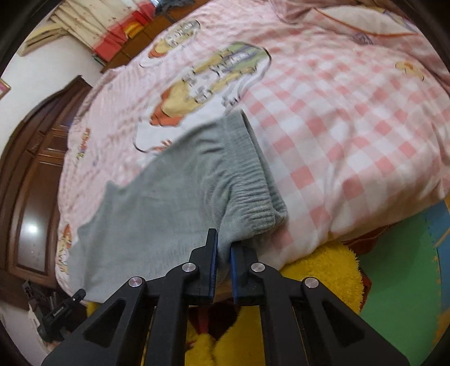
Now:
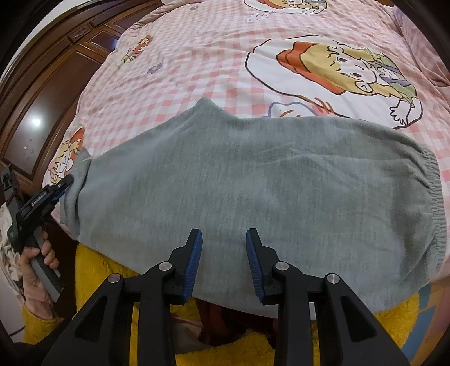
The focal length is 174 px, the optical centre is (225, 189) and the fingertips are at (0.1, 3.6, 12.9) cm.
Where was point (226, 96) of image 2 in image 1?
[124, 171]
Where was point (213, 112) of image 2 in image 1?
[112, 190]
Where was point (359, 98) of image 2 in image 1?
[195, 114]
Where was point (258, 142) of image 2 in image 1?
[129, 198]
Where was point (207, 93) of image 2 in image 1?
[117, 174]
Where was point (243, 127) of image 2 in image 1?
[125, 191]
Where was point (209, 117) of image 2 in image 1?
[111, 194]
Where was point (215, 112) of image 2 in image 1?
[113, 189]
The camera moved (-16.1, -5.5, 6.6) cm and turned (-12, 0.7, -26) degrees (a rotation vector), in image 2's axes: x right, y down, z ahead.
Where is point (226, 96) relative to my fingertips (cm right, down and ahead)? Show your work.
In image 1: (124, 171)
Lens distortion: too large to triangulate
Estimated depth ≈ 21.4 cm
Right of the camera ≈ 0.2 cm
Down from the camera ≈ -12.7 cm
From the fingertips = (right, down, depth) - fingertips = (0.2, -12.7, 21.4) - (0.1, 3.6, 12.9) = (0.1, -16.3, 8.5) cm
Between the fingers? no
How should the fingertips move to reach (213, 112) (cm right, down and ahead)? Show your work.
In image 1: (112, 190)
Lens distortion: too large to triangulate
Estimated depth ≈ 19.3 cm
Right of the camera ≈ -1.4 cm
Down from the camera ≈ -9.2 cm
From the fingertips = (right, down, depth) - fingertips = (-1.4, -9.2, 19.3) - (0.1, 3.6, 12.9) = (-1.5, -12.8, 6.4) cm
Between the fingers? no
